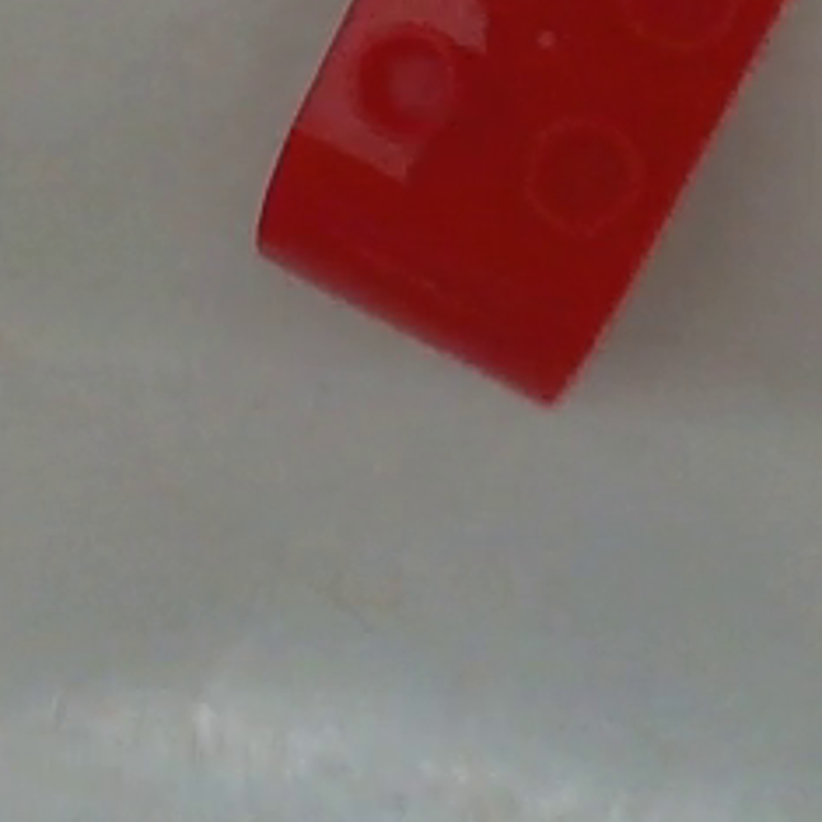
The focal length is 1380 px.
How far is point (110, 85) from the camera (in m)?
0.139
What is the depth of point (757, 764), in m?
0.137
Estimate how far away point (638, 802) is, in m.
0.140
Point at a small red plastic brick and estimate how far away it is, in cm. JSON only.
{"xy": [561, 15], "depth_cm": 11.1}
